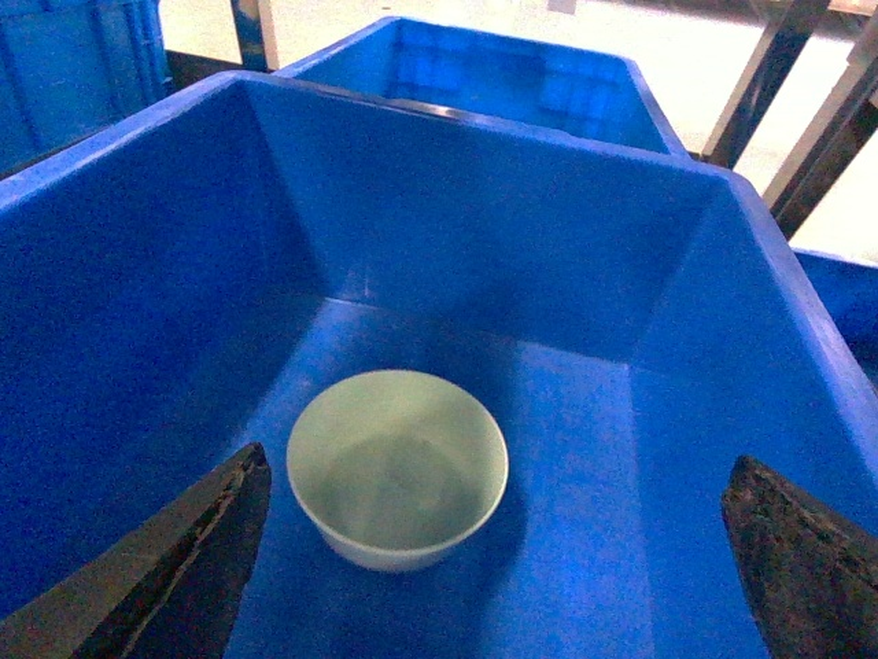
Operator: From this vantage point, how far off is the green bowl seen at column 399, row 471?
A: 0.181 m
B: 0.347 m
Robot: B
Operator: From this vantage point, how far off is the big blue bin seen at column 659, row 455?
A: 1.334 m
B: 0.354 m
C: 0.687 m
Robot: B
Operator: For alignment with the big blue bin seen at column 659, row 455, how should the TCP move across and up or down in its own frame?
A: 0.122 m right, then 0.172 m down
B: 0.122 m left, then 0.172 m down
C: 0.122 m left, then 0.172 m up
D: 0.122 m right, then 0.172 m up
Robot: A
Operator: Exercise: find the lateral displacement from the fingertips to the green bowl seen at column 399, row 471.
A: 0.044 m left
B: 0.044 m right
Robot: A
